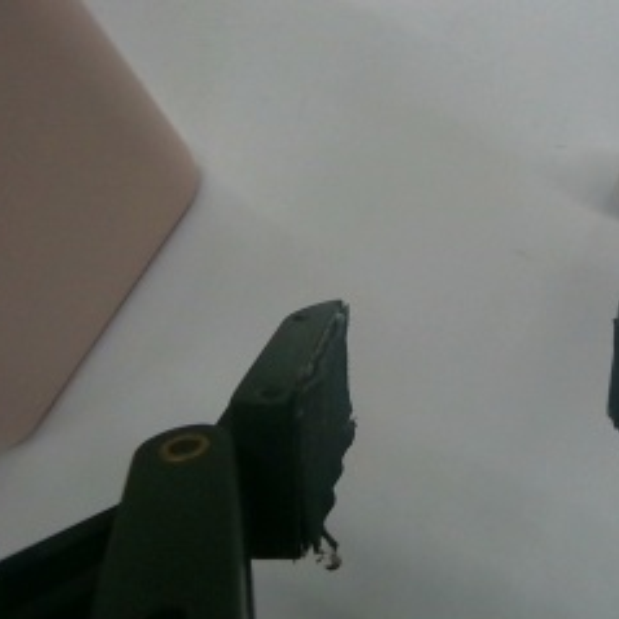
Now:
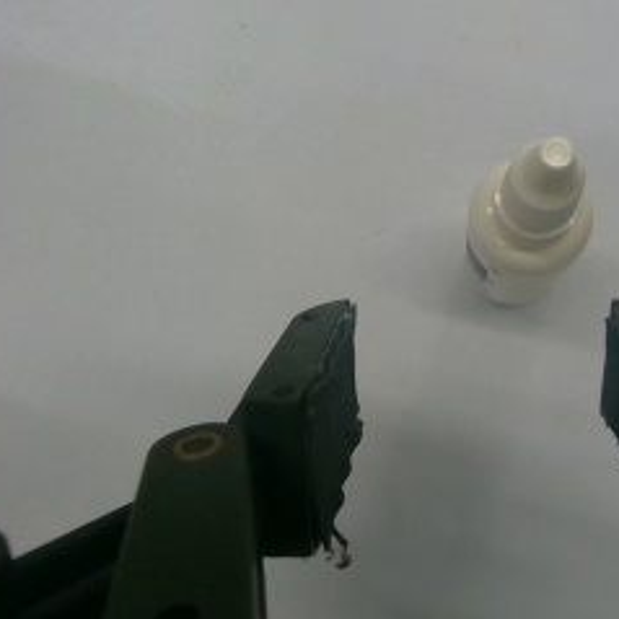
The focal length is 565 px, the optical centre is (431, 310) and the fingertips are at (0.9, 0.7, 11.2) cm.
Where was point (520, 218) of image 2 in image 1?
out of view
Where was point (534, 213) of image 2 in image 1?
out of view
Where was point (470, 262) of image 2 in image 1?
out of view
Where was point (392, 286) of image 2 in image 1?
[563, 189]
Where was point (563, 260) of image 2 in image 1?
out of view
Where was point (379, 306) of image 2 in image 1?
[547, 205]
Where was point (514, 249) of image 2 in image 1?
out of view
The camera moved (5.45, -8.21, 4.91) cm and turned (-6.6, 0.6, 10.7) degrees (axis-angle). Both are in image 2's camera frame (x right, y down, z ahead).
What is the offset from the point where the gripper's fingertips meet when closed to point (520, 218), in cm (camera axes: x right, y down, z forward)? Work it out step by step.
Match in image 1: out of view, so can't triangulate
Depth by eye ≈ 12.2 cm
Right of the camera = (x − centre x) × depth / focal length = (520 − 431) × 12.2 / 565 = 1.9 cm
Down from the camera = (y − centre y) × depth / focal length = (218 − 310) × 12.2 / 565 = -2.0 cm
From the fingertips = (right, down, depth) − fingertips = (1.9, -2.0, 12.2) − (0.9, 0.7, 11.2) = (1.0, -2.7, 1.0) cm
Between the fingers? no
